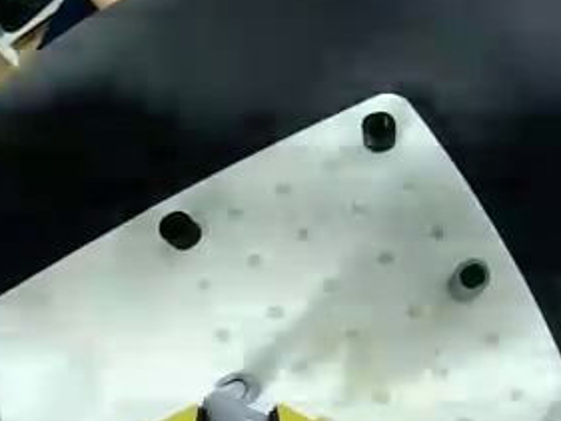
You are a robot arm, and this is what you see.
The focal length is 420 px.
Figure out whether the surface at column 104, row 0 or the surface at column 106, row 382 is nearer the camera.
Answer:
surface at column 106, row 382
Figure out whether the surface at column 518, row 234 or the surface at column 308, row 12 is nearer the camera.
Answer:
surface at column 518, row 234
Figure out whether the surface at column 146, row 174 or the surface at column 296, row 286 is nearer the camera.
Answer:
surface at column 296, row 286
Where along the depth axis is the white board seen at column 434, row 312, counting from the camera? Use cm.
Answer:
12.6
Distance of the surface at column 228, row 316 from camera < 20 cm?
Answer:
Yes
